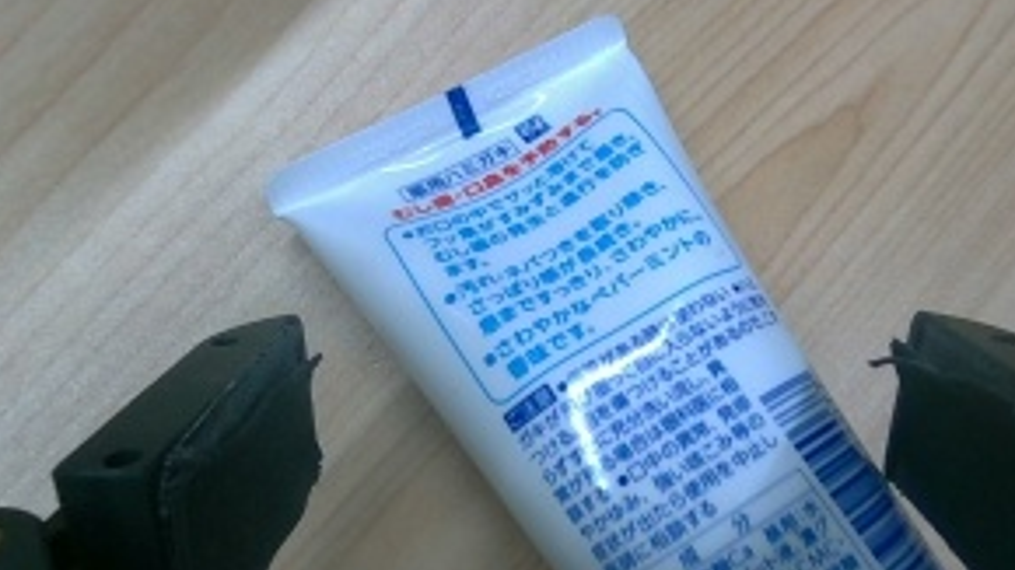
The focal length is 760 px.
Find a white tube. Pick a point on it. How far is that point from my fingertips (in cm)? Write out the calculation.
Where the fingertips would meet: at (618, 421), depth ≈ 11.2 cm
White tube: at (649, 431), depth ≈ 9.2 cm
Forward = object depth - fingertip depth = 9.2 - 11.2 = -2.0 cm
Right of the fingertips ≈ 0.2 cm
Down from the fingertips ≈ 0.0 cm
Total distance = √(forward² + right² + down²) = √((-2.0)² + 0.2² + 0.0²) = 2.0 cm
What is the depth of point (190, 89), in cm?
12.1
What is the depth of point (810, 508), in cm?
8.9
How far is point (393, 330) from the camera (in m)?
0.104
